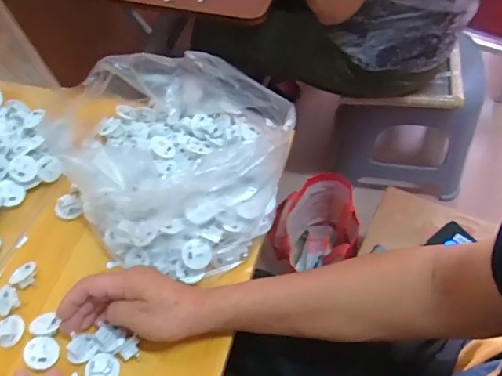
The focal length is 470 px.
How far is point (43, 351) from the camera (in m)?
0.474
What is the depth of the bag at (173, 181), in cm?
55.3
